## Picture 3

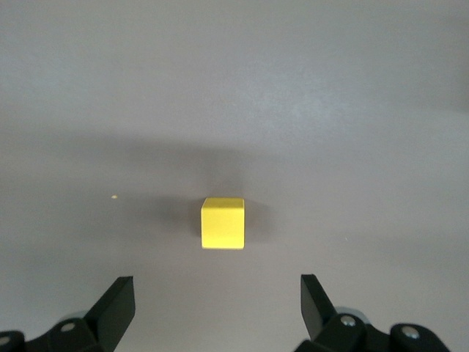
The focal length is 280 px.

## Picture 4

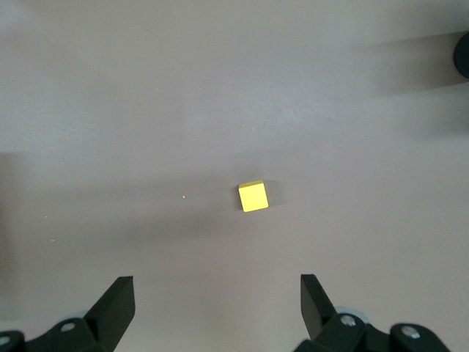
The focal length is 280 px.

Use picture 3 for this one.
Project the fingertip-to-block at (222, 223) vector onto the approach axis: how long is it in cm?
approximately 14.9 cm
